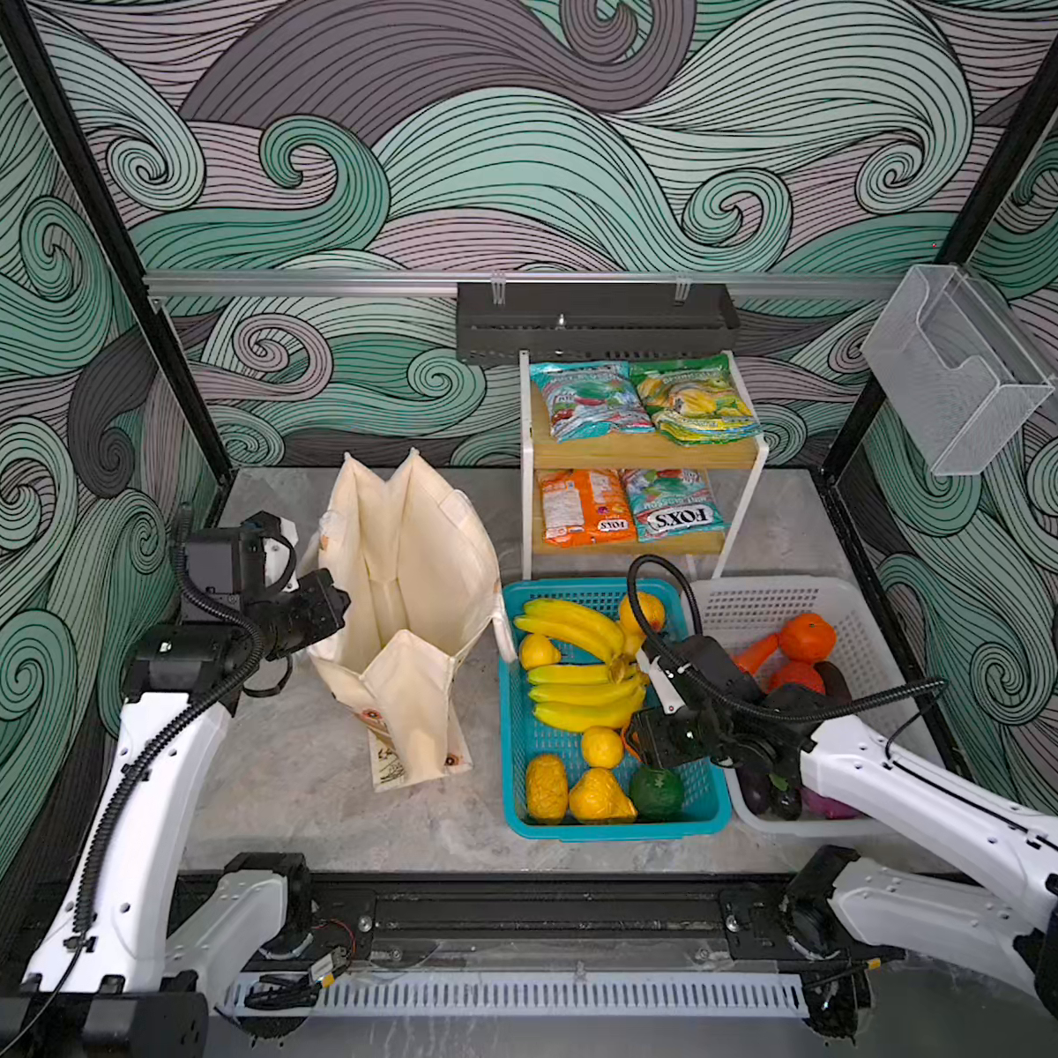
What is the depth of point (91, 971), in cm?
37.2
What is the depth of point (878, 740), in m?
0.534
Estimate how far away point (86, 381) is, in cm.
87.5
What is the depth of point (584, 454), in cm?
78.4
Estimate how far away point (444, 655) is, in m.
0.663
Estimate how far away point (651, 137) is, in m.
0.828
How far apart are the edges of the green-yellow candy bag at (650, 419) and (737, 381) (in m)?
0.137
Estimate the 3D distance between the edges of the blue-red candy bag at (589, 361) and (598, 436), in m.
0.125
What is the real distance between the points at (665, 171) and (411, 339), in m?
0.453
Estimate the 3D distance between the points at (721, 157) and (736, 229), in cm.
11.0
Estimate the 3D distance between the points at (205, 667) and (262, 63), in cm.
72.6
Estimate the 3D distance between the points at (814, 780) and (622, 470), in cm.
52.9
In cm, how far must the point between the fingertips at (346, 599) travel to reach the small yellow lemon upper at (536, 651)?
31.2
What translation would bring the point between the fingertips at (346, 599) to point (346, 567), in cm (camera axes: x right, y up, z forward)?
-0.5, 3.6, 2.2
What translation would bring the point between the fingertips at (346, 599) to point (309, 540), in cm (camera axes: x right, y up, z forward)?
-4.4, 6.9, 0.6
